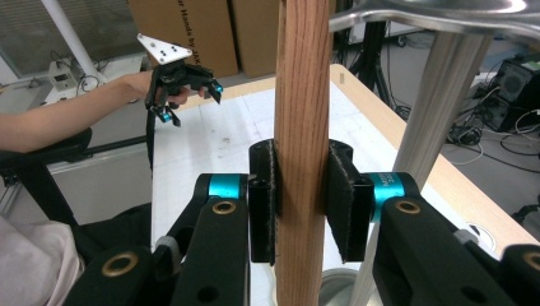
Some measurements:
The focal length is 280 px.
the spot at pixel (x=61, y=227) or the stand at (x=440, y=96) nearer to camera the stand at (x=440, y=96)
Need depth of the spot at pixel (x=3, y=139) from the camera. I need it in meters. roughly 0.547 meters
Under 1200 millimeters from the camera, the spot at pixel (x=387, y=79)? no
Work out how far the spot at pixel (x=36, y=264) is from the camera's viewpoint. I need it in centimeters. roughly 47.2 centimeters
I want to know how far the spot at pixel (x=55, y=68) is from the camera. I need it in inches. roughly 80.5 inches
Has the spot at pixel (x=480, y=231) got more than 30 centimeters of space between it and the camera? yes
